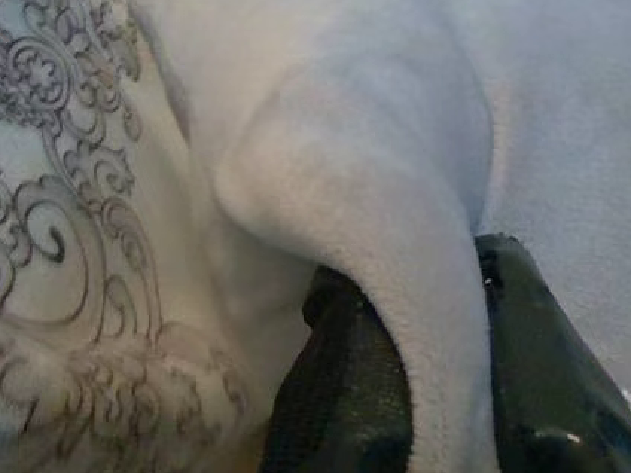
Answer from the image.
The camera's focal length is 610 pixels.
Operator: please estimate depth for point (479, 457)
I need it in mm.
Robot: 60 mm
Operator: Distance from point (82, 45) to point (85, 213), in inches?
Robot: 3.7 in
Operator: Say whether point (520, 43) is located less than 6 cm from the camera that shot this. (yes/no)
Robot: No
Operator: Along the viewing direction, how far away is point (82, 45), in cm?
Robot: 28.8 cm
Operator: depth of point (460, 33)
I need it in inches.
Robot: 4.7 in
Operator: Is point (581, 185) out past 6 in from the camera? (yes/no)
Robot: No
